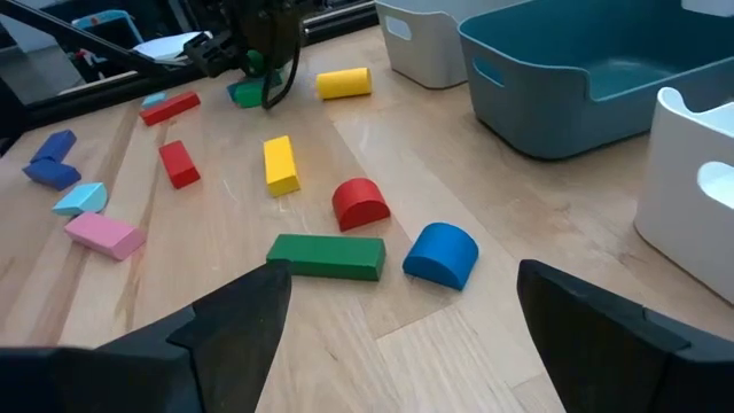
1. Find the distance between the green bar at (327, 255) and the camera. Report lengths in cm.
23.0
2. Does point (368, 389) appear deeper in the image than the blue half-round block at (442, 255)?
No.
3. which is deeper point (156, 30) or point (216, 381)
point (156, 30)
